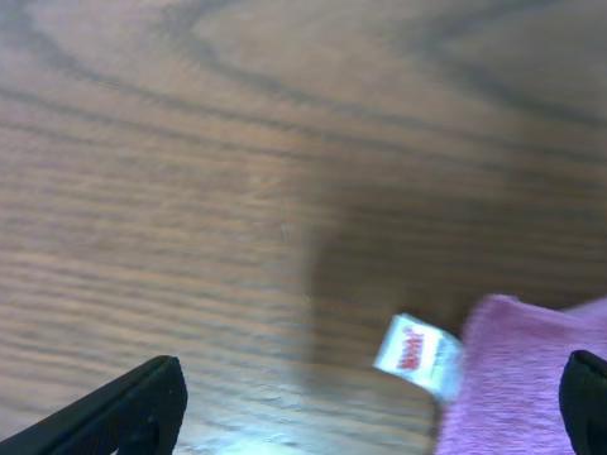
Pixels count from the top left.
**Please find the distance between the white tag and the gripper's fingertips. (Unit: centimetres) Leave out the unit.**
6.1

